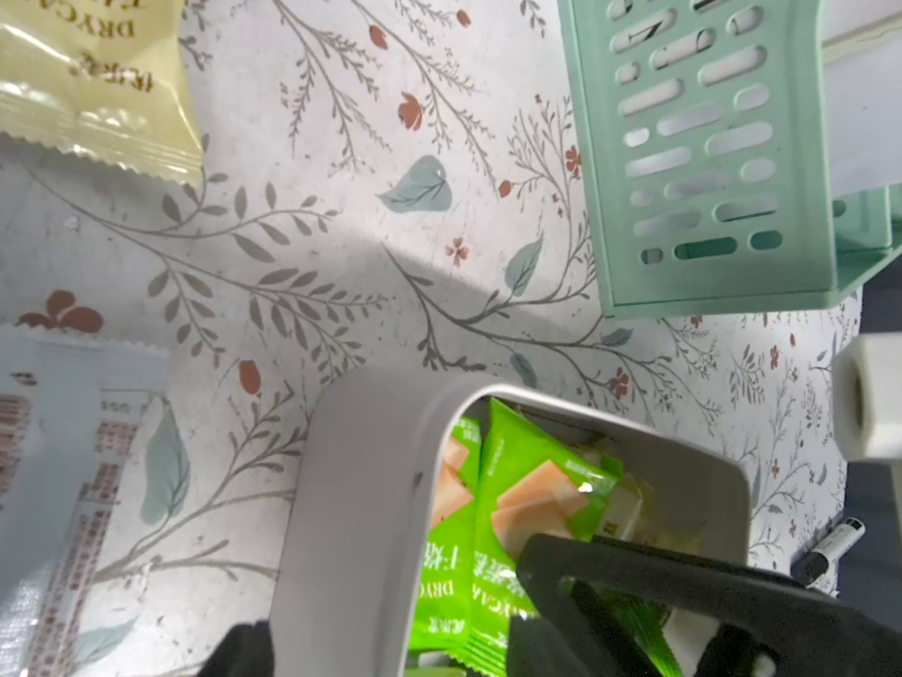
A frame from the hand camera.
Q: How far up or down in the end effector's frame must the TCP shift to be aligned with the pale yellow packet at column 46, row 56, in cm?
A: up by 9.2 cm
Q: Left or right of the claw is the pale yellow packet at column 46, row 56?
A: left
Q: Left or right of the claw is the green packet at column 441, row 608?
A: right
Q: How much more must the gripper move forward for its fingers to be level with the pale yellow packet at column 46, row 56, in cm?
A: about 5.8 cm
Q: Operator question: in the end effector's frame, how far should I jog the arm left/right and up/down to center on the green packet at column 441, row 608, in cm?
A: right by 1.8 cm, then down by 4.9 cm
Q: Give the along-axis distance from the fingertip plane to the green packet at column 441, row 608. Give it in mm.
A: about 46 mm
